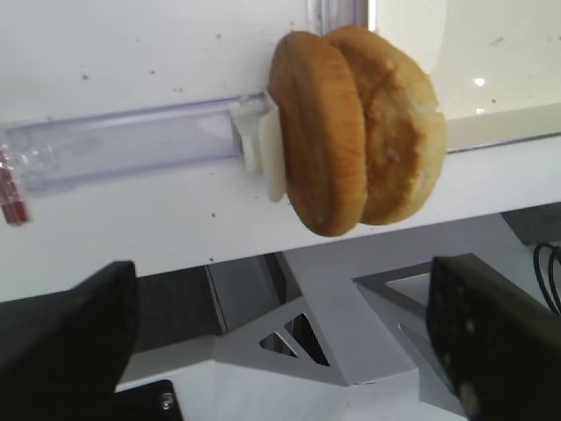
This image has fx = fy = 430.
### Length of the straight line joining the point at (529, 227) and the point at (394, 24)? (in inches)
Approx. 17.6 inches.

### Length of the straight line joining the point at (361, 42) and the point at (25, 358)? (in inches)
Approx. 5.8 inches.

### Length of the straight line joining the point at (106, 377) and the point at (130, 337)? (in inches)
Approx. 0.5 inches.

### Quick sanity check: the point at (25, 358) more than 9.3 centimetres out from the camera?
No.

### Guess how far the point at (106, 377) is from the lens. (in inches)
Approx. 3.9 inches.

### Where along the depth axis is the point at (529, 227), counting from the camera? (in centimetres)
Approx. 55.8 centimetres.

